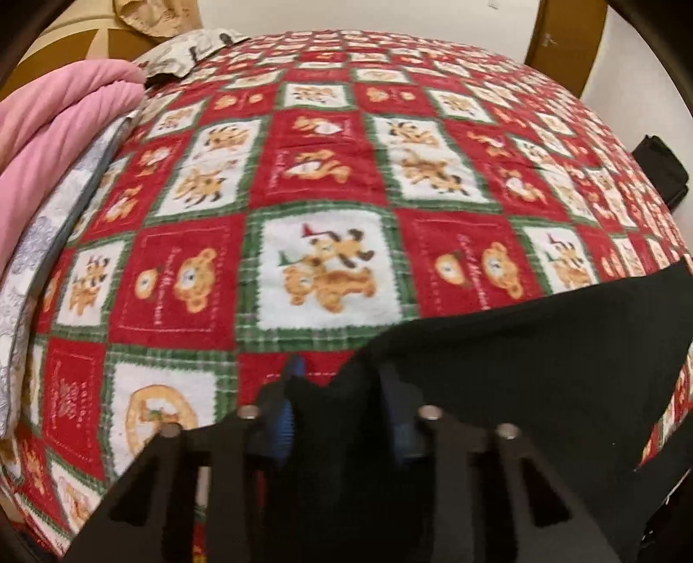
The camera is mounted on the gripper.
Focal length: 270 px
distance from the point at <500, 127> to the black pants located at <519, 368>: 12.4in
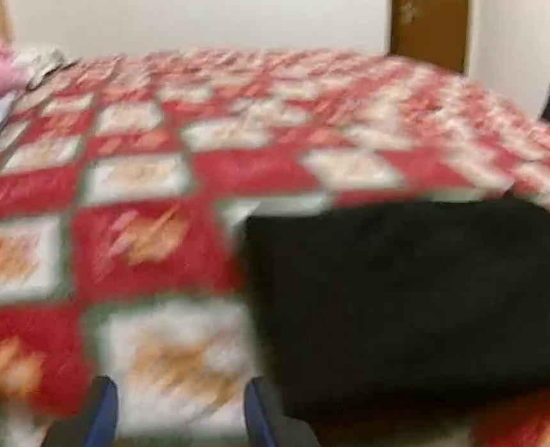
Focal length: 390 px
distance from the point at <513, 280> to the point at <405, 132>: 13.6in
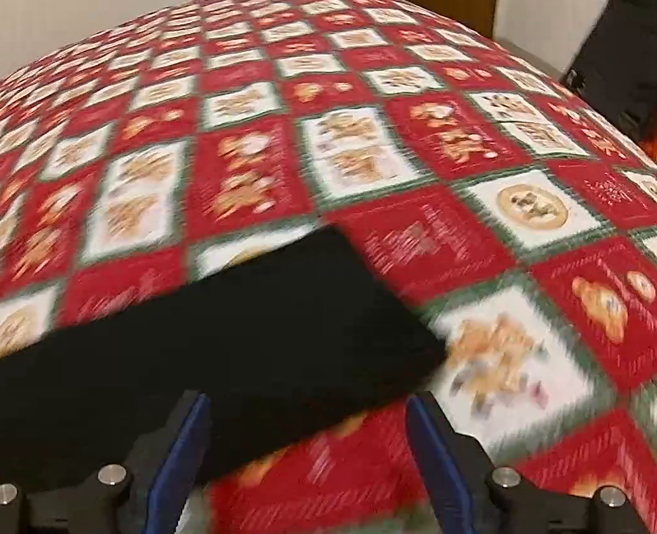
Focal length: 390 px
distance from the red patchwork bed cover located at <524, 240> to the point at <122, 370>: 10.0in
